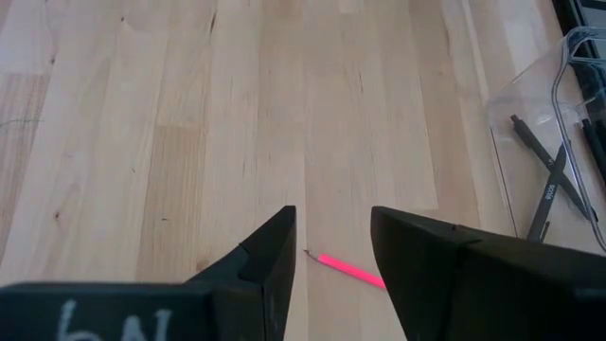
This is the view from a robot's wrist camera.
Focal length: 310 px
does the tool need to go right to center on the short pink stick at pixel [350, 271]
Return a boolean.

True

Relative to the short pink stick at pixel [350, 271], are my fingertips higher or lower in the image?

Higher

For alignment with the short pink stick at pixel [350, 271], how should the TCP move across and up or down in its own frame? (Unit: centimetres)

3.5 cm right, 13.0 cm down

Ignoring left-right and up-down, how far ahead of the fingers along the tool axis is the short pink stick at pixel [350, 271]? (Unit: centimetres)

About 13.7 cm

